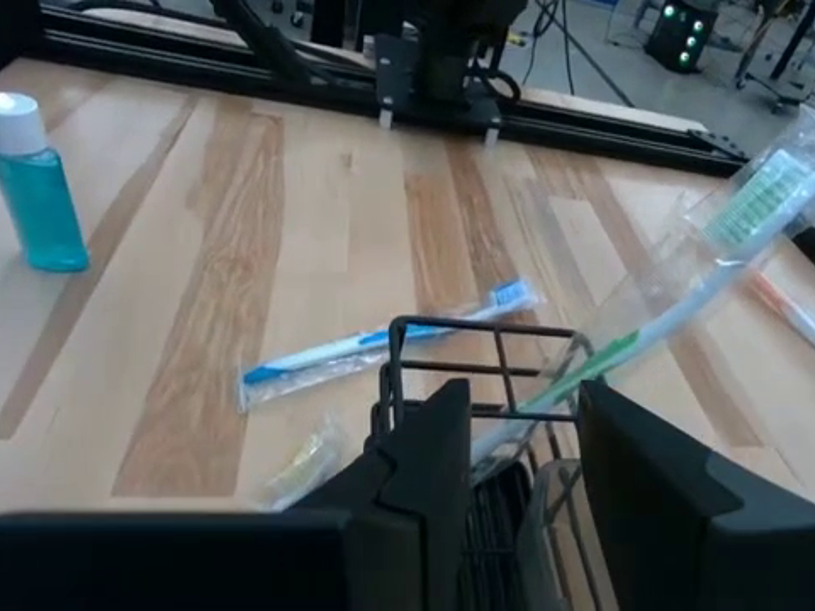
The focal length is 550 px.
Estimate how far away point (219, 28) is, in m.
0.578
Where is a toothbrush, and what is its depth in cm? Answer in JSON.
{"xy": [511, 297], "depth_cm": 35.6}
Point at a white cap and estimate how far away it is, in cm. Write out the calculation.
Position in the image: (9, 117)
Endpoints: (2, 92), (20, 153)
Span in pixels = sqrt((20 - 2)**2 + (153 - 92)**2) = 64 px
True span ~ 2.7 cm
Depth = focal length * true span / span in pixels = 550 * 2.7 / 64 = 23.2 cm
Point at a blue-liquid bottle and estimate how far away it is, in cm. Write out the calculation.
Position in the image: (24, 160)
Endpoints: (2, 194), (61, 171)
Span in pixels = sqrt((61 - 2)**2 + (194 - 171)**2) = 63 px
True span ~ 3.1 cm
Depth = focal length * true span / span in pixels = 550 * 3.1 / 63 = 27.1 cm
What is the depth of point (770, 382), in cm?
37.8
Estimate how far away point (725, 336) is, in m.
0.407
